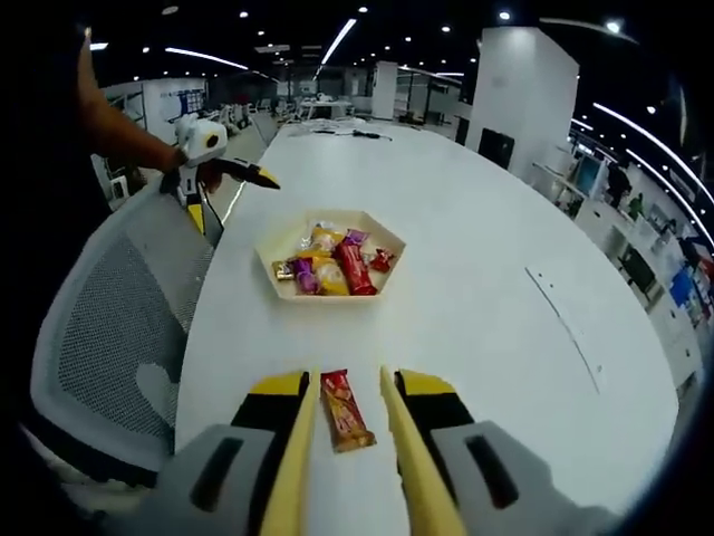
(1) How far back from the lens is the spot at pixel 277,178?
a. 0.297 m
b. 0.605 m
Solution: b. 0.605 m
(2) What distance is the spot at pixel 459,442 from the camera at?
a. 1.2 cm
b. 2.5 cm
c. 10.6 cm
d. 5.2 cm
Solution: d. 5.2 cm
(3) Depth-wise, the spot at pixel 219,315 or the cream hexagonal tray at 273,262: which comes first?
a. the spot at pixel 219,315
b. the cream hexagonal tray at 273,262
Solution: a. the spot at pixel 219,315
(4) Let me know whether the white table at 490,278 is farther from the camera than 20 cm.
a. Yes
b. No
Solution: a. Yes
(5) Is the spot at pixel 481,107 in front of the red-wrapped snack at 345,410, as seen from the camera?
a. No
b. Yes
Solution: a. No
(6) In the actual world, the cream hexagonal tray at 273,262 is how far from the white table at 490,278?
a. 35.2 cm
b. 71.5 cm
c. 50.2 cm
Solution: a. 35.2 cm
